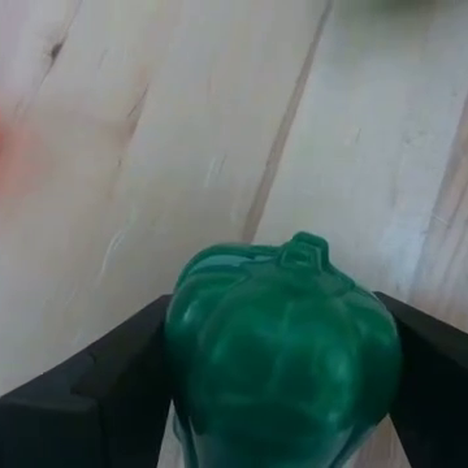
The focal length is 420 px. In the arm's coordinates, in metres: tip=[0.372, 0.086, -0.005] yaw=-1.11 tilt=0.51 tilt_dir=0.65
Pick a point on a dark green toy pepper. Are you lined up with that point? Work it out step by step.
Dark green toy pepper: pixel (282, 351)
Spot straight below the gripper: (272, 308)
Offset right in the image ≈ 0.002 m
Offset up in the image ≈ -0.007 m
Image right, in the arm's axes = (cos(yaw), sin(yaw)) = (cos(-1.11), sin(-1.11)) = (0.445, -0.896)
Image up, in the arm's axes = (-sin(yaw), cos(yaw)) = (0.896, 0.445)
Move = offset right · image right + offset up · image up = 0.002 · (0.445, -0.896) + (-0.007) · (0.896, 0.445) = (-0.005, -0.005) m
Target = tip + move = (0.372, 0.086) + (-0.005, -0.005) = (0.367, 0.081) m
Distance to move = √((-0.005)² + (-0.005)²) = 0.007 m
Lined up (within 0.02 m)? 0.007 < 0.02, so yes
